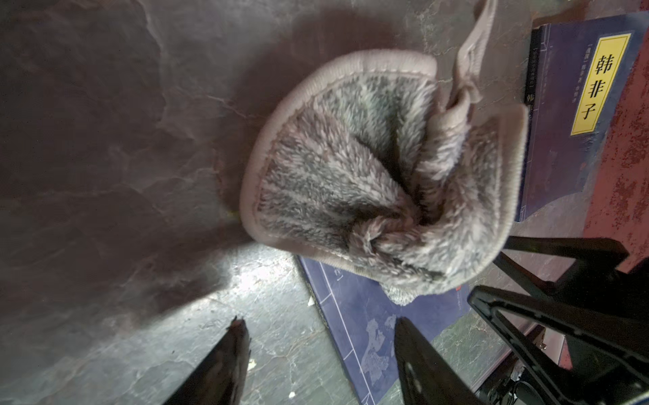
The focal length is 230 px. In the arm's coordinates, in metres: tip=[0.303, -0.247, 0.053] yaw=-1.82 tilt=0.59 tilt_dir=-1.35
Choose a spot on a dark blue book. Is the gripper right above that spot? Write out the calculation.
Dark blue book: at (584, 54)
Where the gripper would land: (285, 281)
Error right in the image ≈ 0.317 m
Error up in the image ≈ 0.154 m
Image right, in the arm's axes = (cos(yaw), sin(yaw)) = (cos(-1.82), sin(-1.82)) = (-0.247, -0.969)
Image up, in the arm's axes = (-sin(yaw), cos(yaw)) = (0.969, -0.247)
Move = error right * image right + error up * image up = 0.317 * (-0.247, -0.969) + 0.154 * (0.969, -0.247) = (0.071, -0.345) m
Target = tip + move = (0.303, -0.247) + (0.071, -0.345) = (0.374, -0.592) m
Length of the move = sqrt(0.071^2 + (-0.345)^2) = 0.352 m
Lined up (within 0.02 m)? 0.352 >= 0.02, so no
